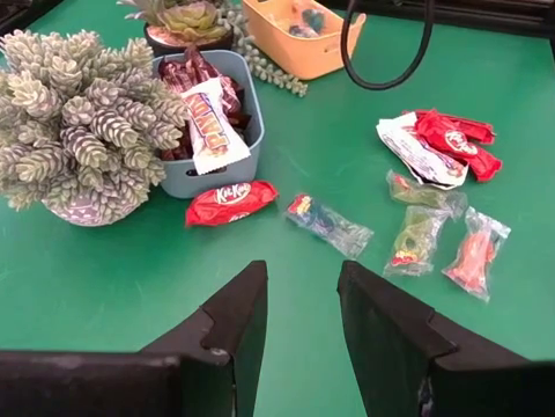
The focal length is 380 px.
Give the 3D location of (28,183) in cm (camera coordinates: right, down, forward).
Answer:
(-16.4, -1.6, 23.7)

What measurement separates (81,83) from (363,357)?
248 mm

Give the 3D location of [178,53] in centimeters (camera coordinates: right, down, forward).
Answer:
(-10.6, -16.5, 39.5)

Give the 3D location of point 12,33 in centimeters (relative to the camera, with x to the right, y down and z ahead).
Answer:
(-37.9, -25.1, 51.2)

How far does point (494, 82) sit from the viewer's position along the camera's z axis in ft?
1.518

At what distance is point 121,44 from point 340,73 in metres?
0.297

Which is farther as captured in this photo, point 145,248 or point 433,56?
point 433,56

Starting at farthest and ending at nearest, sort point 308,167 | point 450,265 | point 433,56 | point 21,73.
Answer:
point 433,56, point 308,167, point 450,265, point 21,73

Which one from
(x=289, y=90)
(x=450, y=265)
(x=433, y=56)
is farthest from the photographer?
(x=433, y=56)

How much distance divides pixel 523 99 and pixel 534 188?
142mm

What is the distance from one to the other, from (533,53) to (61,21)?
25.92 inches

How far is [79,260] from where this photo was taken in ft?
0.983

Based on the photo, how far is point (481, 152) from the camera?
36.6 cm

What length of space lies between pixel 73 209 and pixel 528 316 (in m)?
0.352

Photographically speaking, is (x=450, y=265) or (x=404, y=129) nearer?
(x=450, y=265)

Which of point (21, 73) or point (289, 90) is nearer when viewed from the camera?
point (21, 73)

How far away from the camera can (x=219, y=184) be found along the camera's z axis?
32.3 centimetres

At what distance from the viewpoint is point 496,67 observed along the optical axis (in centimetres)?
48.2

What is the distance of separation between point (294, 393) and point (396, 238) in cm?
14.9

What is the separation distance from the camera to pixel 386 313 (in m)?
0.073

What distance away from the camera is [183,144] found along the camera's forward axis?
12.35 inches

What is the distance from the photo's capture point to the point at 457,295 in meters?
0.291

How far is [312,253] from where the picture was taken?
30.9 centimetres
